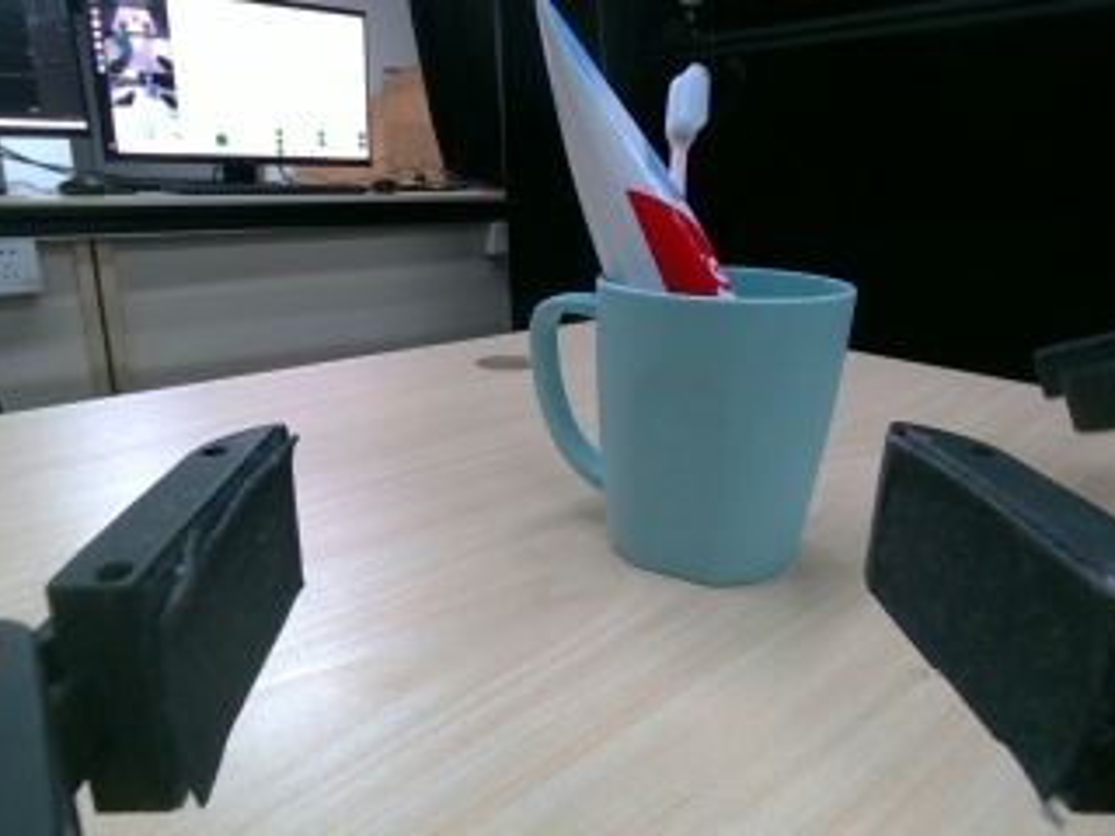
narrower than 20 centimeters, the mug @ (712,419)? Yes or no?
Yes
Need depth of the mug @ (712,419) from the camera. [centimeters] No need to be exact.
25 centimeters.
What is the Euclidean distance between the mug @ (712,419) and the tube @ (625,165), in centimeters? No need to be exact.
My estimate is 9 centimeters.
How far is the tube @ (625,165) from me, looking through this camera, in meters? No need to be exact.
The depth is 0.26 meters.
